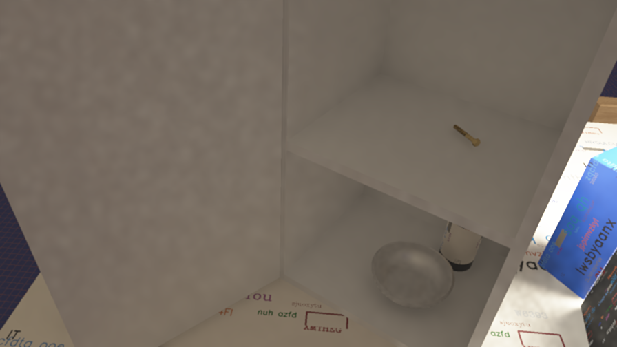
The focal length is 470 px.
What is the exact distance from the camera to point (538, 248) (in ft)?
2.307

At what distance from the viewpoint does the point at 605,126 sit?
1.006m

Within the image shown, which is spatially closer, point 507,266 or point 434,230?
point 507,266

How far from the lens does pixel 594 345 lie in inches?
21.98

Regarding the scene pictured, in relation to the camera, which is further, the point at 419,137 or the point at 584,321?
the point at 584,321

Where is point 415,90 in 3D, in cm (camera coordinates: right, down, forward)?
(13.8, -10.7, 60.4)

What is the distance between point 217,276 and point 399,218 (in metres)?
0.308

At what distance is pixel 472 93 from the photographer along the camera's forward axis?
57.9cm

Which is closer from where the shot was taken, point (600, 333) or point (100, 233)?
point (100, 233)

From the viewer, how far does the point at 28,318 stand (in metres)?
0.568

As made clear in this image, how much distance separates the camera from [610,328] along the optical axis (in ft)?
1.739

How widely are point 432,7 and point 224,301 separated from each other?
17.18 inches

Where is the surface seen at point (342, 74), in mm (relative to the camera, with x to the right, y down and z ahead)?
(40, -116, 545)

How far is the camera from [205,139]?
433 millimetres

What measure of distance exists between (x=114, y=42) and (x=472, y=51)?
1.318ft

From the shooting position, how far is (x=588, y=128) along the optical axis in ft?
3.266

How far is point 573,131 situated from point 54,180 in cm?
38.3
